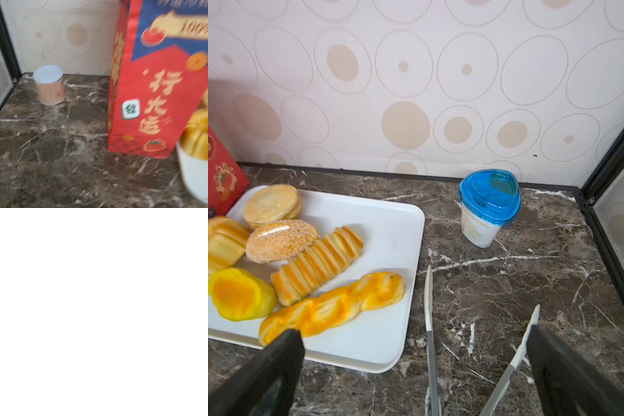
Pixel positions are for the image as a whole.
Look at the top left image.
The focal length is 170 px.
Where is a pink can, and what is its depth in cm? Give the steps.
Position in the image: (50, 85)
Edges: (47, 66), (51, 105)
Size in pixels = √((51 - 47)² + (105 - 66)²) = 39 px
Physical size ≈ 9.5 cm
Distance from the camera = focal length · physical size / size in pixels = 170 · 9.5 / 39 = 41.4 cm
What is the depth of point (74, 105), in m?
0.43
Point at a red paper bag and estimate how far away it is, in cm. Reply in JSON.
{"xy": [161, 67], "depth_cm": 20.9}
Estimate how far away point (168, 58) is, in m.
0.20
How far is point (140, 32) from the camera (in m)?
0.19
